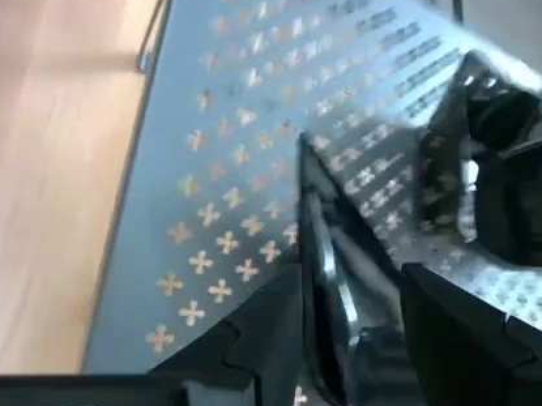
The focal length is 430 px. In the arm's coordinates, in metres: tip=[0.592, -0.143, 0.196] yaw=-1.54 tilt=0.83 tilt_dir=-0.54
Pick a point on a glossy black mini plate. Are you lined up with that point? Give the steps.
Glossy black mini plate: pixel (336, 295)
Where the gripper would land if it went straight down: (329, 296)
Error right in the image ≈ 0.002 m
Error up in the image ≈ 0.000 m
Image right, in the arm's axes = (cos(yaw), sin(yaw)) = (cos(-1.54), sin(-1.54)) = (0.031, -1.000)
Image up, in the arm's axes = (-sin(yaw), cos(yaw)) = (1.000, 0.031)
Move = error right * image right + error up * image up = 0.002 * (0.031, -1.000) + 0.000 * (1.000, 0.031) = (0.000, -0.002) m
New position = tip + move = (0.592, -0.143) + (0.000, -0.002) = (0.592, -0.145) m
Distance to move = sqrt(0.000^2 + (-0.002)^2) = 0.002 m
Lined up (within 0.02 m)? 0.002 < 0.02, so yes
